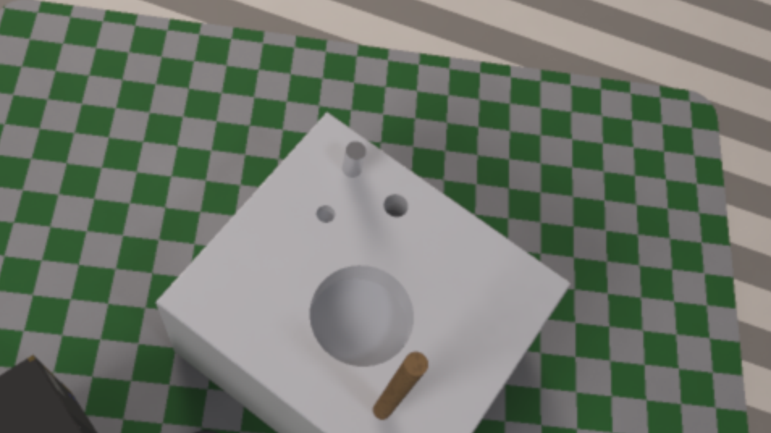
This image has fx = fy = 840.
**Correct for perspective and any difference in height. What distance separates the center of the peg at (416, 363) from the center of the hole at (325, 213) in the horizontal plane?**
Approximately 0.070m

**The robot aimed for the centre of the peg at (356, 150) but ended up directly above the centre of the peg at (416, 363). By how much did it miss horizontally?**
Approximately 0.086m

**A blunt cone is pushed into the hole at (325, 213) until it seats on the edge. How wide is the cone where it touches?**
Approximately 0.007m

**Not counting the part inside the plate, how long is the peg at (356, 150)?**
Approximately 0.014m

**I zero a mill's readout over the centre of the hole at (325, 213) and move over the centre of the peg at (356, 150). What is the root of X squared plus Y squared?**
Approximately 0.020m

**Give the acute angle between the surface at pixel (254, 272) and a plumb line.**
Approximately 90 deg

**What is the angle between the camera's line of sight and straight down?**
Approximately 25 deg

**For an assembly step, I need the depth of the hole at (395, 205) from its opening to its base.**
Approximately 0.014m

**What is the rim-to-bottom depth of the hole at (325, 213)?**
Approximately 0.005m

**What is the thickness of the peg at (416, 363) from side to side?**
Approximately 0.006m

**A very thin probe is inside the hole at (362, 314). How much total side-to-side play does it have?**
Approximately 0.035m

